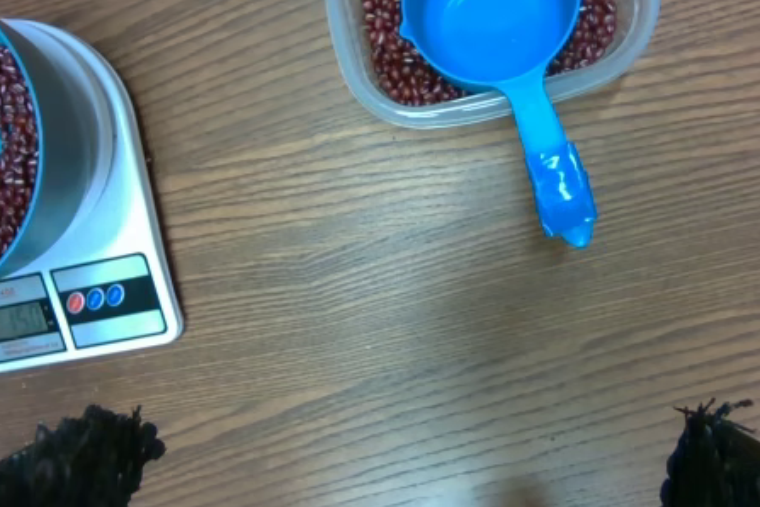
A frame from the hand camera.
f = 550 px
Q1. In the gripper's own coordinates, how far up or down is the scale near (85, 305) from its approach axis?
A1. 4.5 inches down.

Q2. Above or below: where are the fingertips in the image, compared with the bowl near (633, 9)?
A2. Below.

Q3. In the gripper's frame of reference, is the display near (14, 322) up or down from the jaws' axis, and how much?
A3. 5.0 inches down.

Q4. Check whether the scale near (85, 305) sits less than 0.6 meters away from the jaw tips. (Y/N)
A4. Y.

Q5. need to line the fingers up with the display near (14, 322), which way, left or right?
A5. Left.

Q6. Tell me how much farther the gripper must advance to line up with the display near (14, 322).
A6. 9.3 inches.

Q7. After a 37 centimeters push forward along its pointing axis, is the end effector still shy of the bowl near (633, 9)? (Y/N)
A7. N.

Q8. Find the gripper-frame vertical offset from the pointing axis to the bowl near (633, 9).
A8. 2.5 inches up.

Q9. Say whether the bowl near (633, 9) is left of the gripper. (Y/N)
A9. N.

